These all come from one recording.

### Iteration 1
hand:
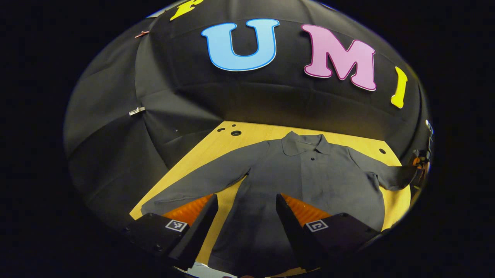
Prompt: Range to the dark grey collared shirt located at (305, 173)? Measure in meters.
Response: 0.350 m

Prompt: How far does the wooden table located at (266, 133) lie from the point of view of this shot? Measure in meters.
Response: 0.624 m


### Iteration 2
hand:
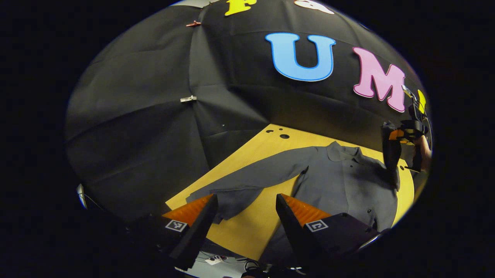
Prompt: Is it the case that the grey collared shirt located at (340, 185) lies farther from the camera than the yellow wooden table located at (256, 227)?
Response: yes

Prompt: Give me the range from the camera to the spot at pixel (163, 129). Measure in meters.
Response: 0.571 m

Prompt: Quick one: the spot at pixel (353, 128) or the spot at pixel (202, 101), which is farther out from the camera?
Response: the spot at pixel (202, 101)

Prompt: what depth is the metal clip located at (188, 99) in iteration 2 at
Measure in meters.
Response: 0.626 m


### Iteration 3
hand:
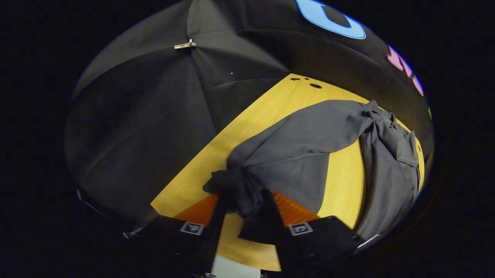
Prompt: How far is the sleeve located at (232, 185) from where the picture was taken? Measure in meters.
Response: 0.145 m

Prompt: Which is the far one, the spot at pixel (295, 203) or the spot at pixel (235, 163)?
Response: the spot at pixel (235, 163)

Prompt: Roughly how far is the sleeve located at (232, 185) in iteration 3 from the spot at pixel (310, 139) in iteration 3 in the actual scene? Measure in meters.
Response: 0.159 m

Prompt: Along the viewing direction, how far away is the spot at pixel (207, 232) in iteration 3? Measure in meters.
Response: 0.056 m

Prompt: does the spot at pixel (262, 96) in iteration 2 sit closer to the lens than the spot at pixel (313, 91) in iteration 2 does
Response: no

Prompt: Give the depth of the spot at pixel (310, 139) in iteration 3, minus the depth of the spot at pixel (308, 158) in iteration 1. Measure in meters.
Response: -0.215 m

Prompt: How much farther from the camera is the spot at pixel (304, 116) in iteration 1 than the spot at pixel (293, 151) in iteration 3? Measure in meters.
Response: 0.371 m

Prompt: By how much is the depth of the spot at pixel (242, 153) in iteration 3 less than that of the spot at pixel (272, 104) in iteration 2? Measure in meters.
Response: 0.502 m

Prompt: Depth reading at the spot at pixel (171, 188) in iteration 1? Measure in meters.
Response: 0.316 m

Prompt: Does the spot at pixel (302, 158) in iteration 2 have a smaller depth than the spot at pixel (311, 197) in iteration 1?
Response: no

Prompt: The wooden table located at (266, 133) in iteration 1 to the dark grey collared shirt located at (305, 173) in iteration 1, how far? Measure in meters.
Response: 0.331 m

